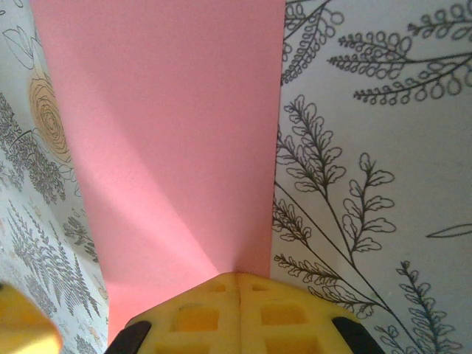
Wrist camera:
Input: Relative to my fingertips, how far to the side is the pink sheet at <167, 86>? Reply in plain English.
Output: The lateral shift required before the jaws line up with the pink sheet at <167, 86> is 0.8 in left.
Input: How far does the TCP still need to travel forward to reach the level of the pink sheet at <167, 86>? Reply in plain English.
Output: Projected onto the approach axis, the distance from the fingertips to the pink sheet at <167, 86> comes to 0.5 in.
